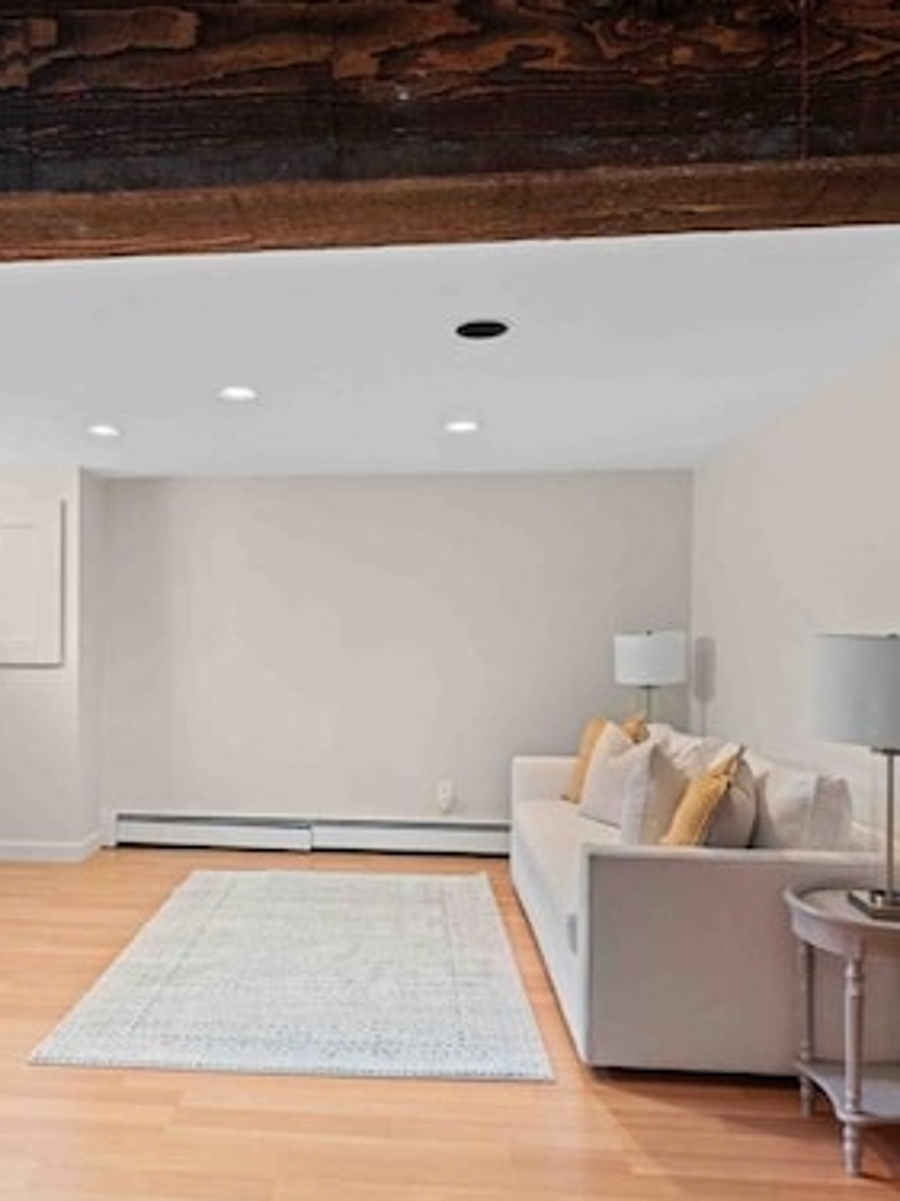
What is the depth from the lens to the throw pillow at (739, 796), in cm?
287.1
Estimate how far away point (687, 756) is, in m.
3.708
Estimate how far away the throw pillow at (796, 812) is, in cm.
283.6
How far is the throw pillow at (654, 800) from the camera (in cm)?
302.0
